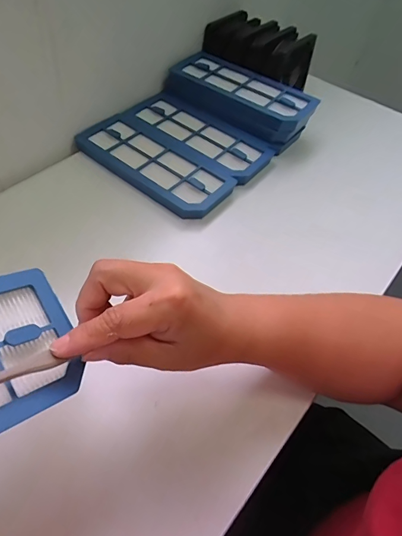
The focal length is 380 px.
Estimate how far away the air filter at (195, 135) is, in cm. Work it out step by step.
Opposite edges: (150, 97), (262, 169)
True span ≈ 18.9 cm
Span in the image = √((262 - 150)² + (169 - 97)²) = 133 px
Distance = focal length · true span / span in the image = 380 · 18.9 / 133 = 54.0 cm
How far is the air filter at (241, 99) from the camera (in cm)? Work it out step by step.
Opposite edges: (177, 63), (304, 126)
True span ≈ 20.7 cm
Span in the image = √((304 - 177)² + (126 - 63)²) = 142 px
Distance = focal length · true span / span in the image = 380 · 20.7 / 142 = 55.4 cm
